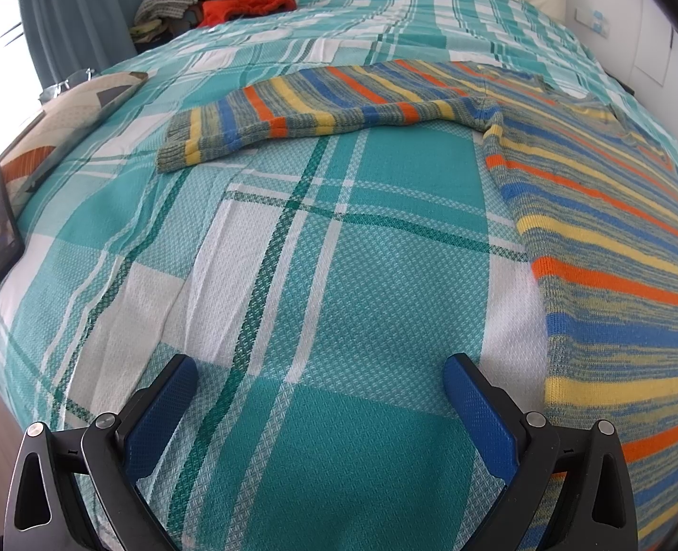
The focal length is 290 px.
> What depth does the camera see pixel [500, 260] at? (Unit: cm)
It's roughly 11.3 cm from the lens.
> Does pixel [370, 379] lie beyond 14 cm of the camera? Return a boolean.
false
> Identify whichever of pixel [312, 222] and pixel [435, 69] lies farther from the camera.
Pixel [435, 69] is deeper.
> Which one is farther, camera-wise: pixel [145, 431] or pixel [251, 235]?
Pixel [251, 235] is the more distant one.
